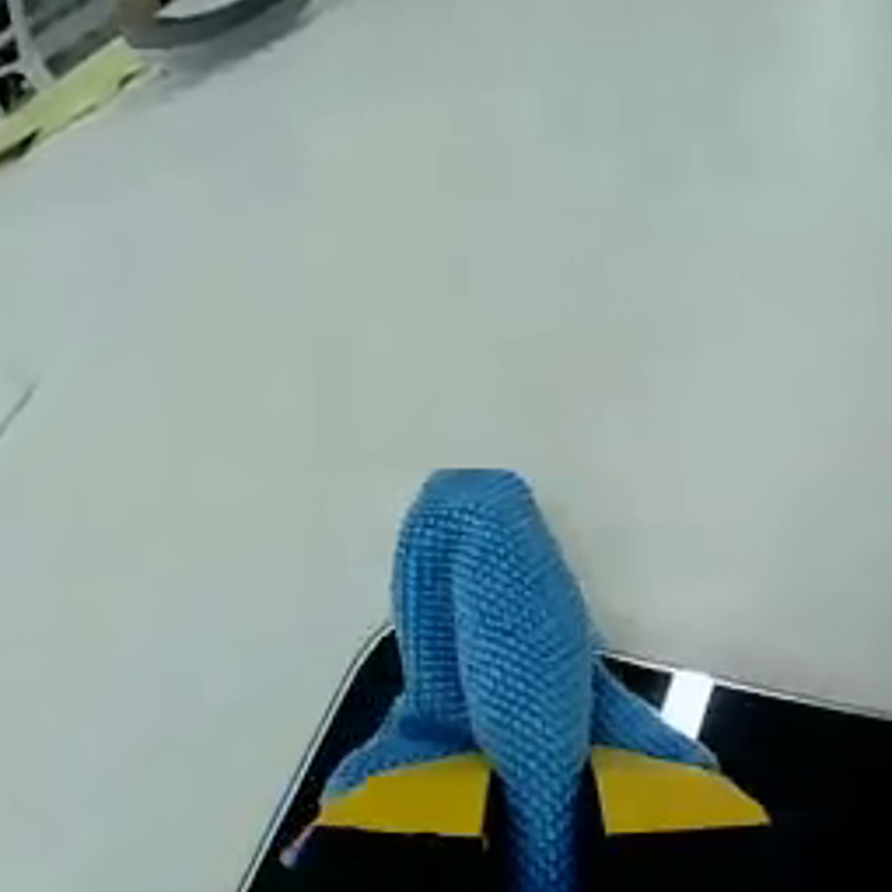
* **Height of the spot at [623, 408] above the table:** 0 inches
